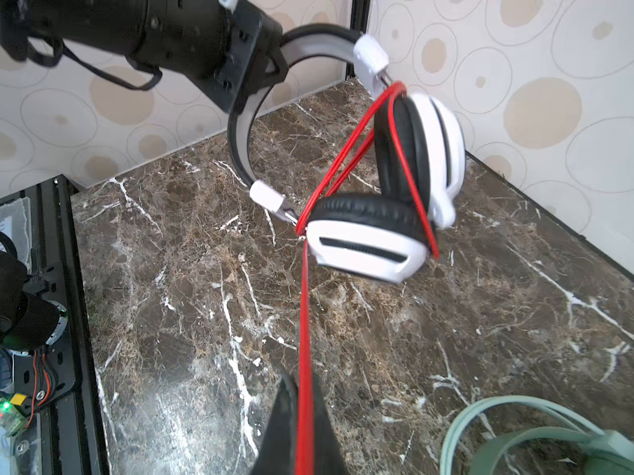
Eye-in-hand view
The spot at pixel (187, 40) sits 16.0 cm from the camera.
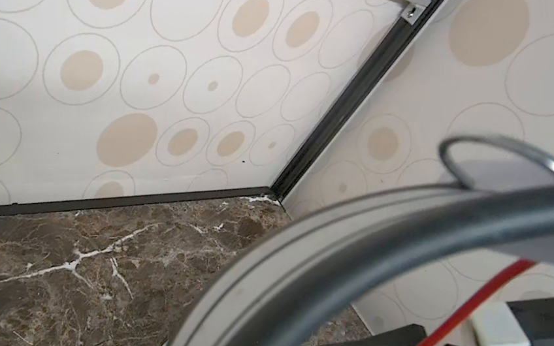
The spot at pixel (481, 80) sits 80.3 cm from the camera.
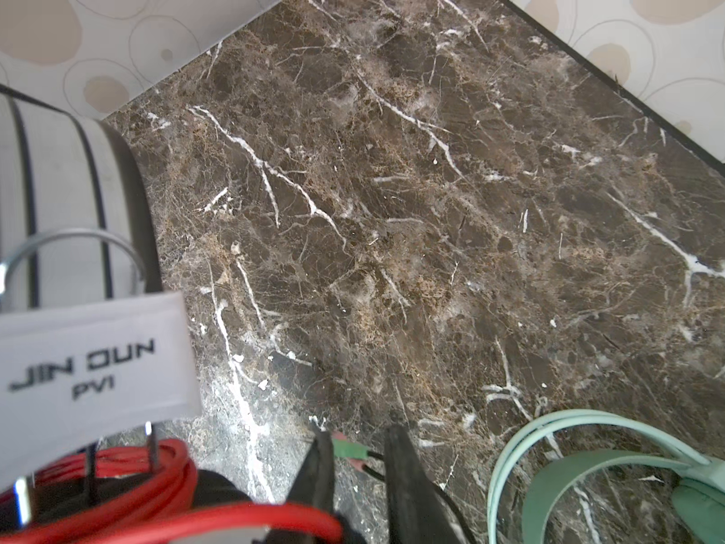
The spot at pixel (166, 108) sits 43.1 cm from the camera.
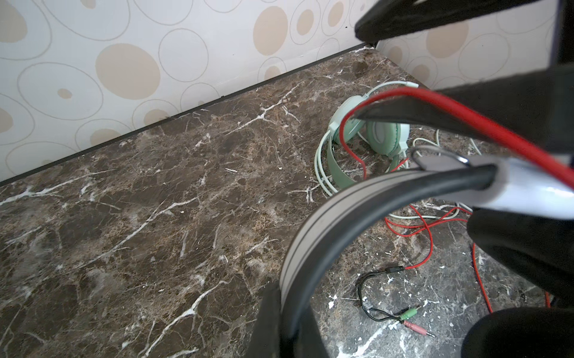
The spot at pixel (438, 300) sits 33.4 cm from the camera.
